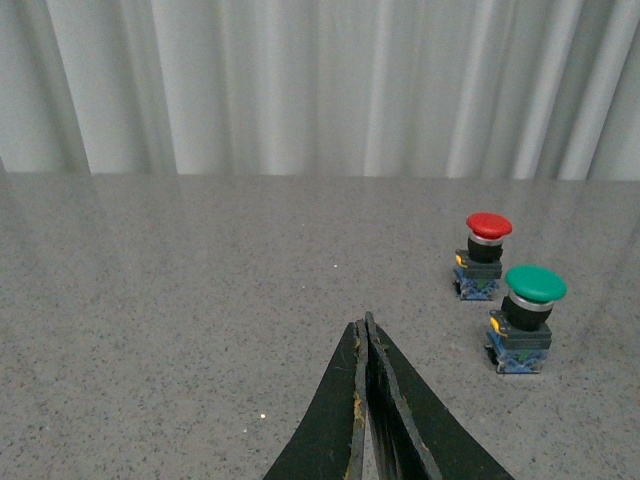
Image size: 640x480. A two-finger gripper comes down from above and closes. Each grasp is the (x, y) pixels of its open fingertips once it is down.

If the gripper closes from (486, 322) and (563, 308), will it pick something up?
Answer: Yes

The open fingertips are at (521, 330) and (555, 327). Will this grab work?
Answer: No

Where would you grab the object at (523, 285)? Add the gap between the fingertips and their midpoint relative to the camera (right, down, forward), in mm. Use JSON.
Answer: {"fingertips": [[481, 300], [571, 330]], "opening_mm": 60, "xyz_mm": [145, 48, 281]}

